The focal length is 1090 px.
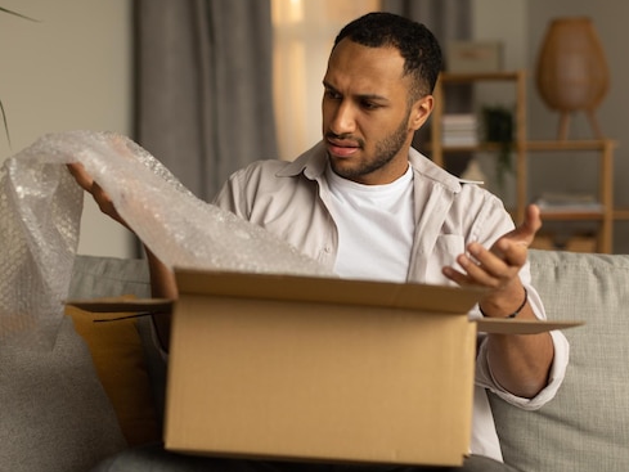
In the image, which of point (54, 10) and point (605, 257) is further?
point (54, 10)

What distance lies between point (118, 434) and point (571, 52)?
11.1 feet

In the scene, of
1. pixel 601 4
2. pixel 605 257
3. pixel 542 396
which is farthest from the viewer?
pixel 601 4

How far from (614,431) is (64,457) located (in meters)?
0.95

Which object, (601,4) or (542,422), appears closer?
(542,422)

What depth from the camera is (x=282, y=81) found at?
4.94 meters

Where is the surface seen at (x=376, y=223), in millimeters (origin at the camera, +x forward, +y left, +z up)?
(1920, -109, 23)

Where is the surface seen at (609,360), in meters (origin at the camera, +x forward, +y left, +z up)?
(1.95, -0.52, -0.22)

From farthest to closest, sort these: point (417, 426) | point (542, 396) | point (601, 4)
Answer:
point (601, 4), point (542, 396), point (417, 426)

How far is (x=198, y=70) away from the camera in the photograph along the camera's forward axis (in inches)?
181

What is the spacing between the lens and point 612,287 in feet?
6.61

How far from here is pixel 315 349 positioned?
4.38 ft

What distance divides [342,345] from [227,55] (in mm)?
3427

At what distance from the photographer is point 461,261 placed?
139cm

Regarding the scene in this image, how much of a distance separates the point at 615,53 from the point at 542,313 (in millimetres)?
3511

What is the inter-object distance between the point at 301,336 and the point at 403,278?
560mm

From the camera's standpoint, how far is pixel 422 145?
5059mm

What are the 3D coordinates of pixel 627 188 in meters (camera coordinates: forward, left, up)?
(5.05, -1.44, 0.22)

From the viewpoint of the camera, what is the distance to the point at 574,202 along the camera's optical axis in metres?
4.64

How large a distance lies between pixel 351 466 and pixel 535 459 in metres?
0.48

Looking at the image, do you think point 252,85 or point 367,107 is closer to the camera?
point 367,107

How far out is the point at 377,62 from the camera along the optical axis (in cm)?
192

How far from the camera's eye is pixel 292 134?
196 inches
